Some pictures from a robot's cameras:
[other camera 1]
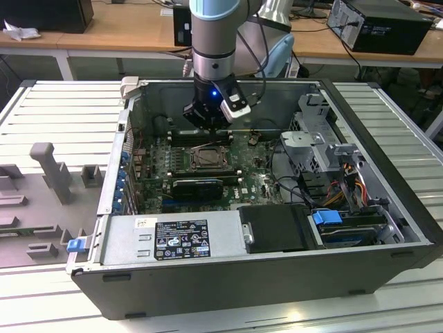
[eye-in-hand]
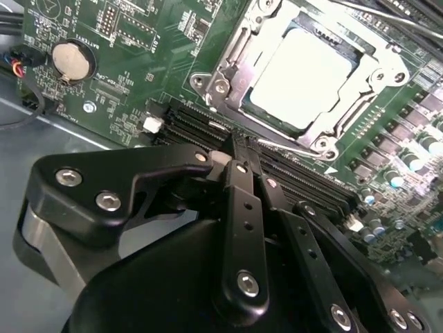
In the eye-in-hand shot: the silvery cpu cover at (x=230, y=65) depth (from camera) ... 6 inches.
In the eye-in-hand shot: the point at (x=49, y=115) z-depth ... 7 inches.
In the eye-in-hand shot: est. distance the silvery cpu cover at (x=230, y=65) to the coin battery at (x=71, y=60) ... 3 inches.
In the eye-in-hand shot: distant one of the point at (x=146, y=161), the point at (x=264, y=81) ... The point at (x=264, y=81).
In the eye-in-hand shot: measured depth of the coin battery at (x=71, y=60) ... 6 inches.
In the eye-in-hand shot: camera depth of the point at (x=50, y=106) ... 7 inches.
